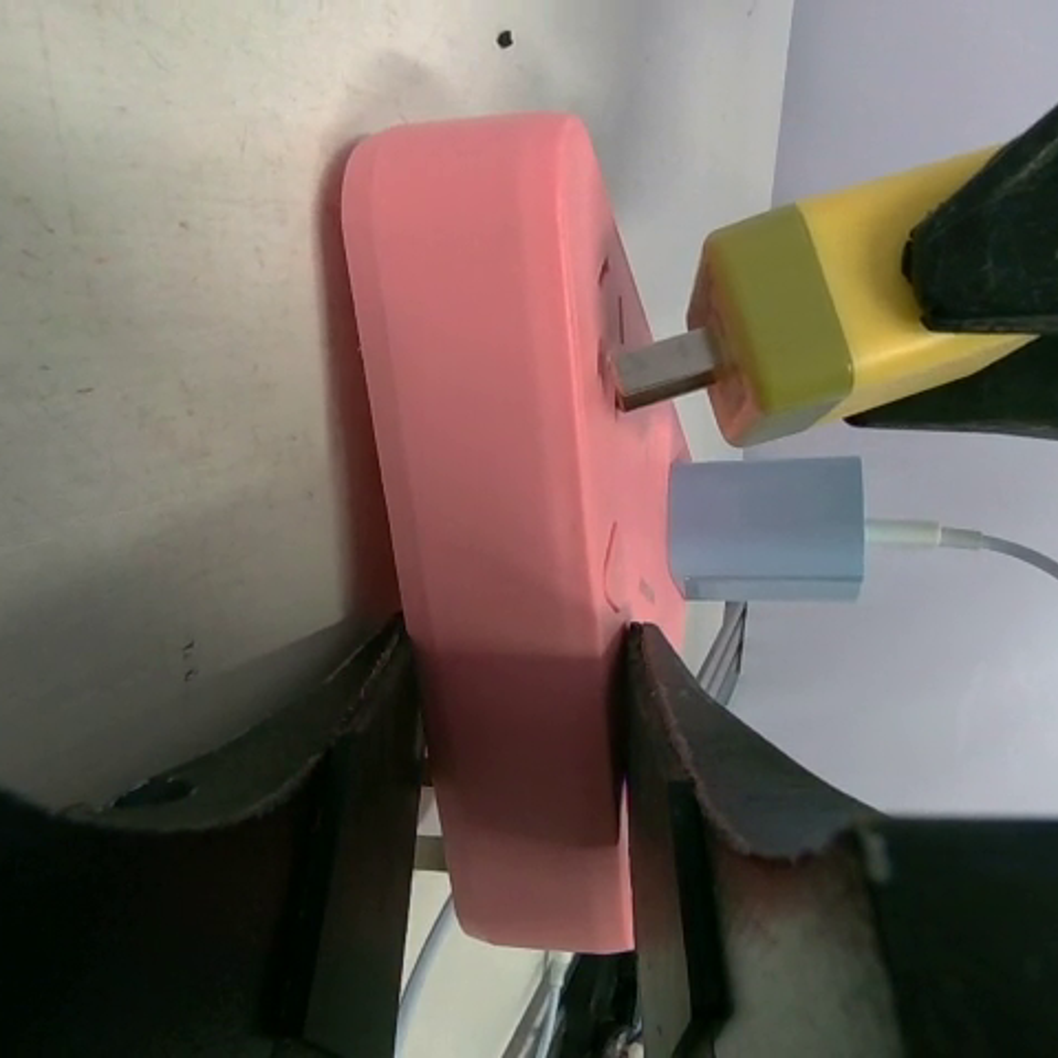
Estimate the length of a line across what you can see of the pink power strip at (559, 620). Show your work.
Actual size ≈ 13.2 cm
Endpoints: (479, 119), (612, 950)
Apparent size = √((612 - 479)² + (950 - 119)²) = 842 px
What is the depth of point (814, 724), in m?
0.669
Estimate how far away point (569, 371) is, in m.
0.111
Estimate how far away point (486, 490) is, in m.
0.117
